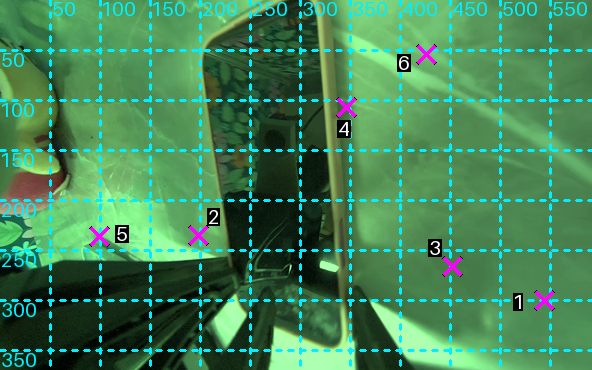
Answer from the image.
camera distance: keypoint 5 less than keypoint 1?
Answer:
nope
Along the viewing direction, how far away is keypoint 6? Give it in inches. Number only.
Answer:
2.9
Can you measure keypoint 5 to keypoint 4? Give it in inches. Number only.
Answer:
12.8
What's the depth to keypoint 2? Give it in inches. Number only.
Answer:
6.1
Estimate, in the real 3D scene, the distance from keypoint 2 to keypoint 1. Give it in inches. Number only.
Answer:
7.2
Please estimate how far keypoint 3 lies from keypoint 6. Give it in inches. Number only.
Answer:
2.9
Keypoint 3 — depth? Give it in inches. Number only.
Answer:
3.1
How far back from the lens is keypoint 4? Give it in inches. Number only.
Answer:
3.5
